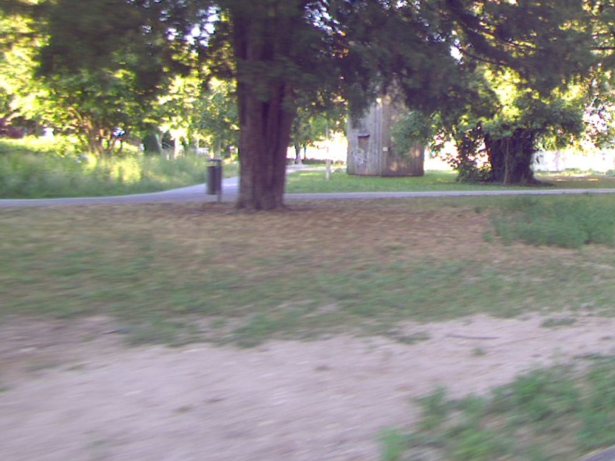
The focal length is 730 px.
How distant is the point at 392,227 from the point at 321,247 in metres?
2.05

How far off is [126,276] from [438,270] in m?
3.18

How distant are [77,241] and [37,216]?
12.9 ft

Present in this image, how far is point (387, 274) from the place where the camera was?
25.2 feet

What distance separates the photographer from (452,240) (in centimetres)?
985

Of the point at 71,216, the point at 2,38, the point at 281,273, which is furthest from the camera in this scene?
the point at 2,38

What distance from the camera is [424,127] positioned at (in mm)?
29652

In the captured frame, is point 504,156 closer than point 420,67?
No

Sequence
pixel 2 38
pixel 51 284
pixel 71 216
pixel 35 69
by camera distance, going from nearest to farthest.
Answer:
pixel 51 284, pixel 35 69, pixel 71 216, pixel 2 38

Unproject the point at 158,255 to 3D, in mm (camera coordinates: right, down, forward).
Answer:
(-1596, 242, 8393)

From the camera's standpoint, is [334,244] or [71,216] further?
[71,216]

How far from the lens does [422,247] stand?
30.6ft

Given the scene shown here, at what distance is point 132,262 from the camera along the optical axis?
8.03 m

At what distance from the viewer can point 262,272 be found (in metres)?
7.68

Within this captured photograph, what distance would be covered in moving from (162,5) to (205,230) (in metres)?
2.87

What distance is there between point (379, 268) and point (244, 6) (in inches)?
210

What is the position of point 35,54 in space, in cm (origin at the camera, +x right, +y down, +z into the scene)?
(-398, -253, 1130)

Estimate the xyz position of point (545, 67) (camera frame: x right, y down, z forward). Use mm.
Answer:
(3915, -2563, 11498)

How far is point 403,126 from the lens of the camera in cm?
2880

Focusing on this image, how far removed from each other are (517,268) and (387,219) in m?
3.56

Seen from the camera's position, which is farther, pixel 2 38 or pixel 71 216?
pixel 2 38

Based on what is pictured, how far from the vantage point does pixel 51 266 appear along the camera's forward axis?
7.67 metres

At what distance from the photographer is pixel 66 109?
106 feet
